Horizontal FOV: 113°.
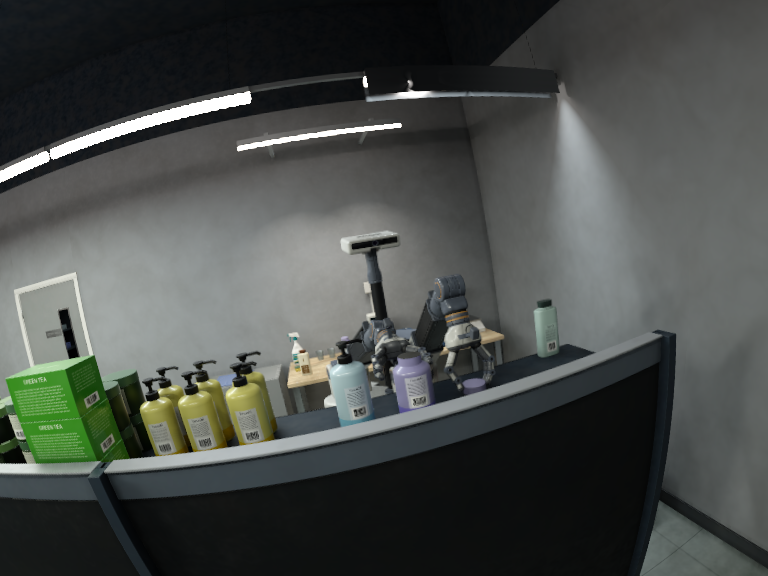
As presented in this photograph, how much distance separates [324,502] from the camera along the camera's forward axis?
60.1cm

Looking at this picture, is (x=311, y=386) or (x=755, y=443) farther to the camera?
(x=311, y=386)

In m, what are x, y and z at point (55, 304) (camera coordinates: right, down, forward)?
(-3.140, 0.158, 2.777)

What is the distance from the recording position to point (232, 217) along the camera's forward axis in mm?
3093

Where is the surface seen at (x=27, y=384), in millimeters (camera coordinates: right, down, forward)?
(-689, 187, 509)

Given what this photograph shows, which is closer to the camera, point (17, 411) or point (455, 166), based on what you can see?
point (17, 411)

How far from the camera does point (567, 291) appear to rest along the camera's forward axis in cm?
250.6

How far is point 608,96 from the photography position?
1.696 m

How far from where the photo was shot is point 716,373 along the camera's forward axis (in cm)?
133.3

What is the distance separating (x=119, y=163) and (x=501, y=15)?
3.464m

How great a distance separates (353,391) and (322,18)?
366.4cm

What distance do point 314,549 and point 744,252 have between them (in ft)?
6.010

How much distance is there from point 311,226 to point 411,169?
1.027 meters

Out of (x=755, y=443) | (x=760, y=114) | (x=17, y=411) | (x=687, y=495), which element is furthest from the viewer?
(x=687, y=495)

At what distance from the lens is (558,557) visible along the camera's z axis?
0.730m

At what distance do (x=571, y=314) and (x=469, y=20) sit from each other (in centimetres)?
263.3

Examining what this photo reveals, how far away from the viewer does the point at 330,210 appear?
3256mm

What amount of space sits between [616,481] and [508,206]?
2.645 meters

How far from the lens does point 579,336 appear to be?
8.012 ft

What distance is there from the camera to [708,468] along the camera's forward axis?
1350 mm

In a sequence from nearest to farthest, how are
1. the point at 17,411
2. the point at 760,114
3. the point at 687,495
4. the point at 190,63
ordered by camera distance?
the point at 17,411 < the point at 760,114 < the point at 687,495 < the point at 190,63

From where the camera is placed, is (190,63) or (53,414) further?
(190,63)

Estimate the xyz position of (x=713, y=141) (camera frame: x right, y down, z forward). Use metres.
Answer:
(1.410, -0.627, 1.153)
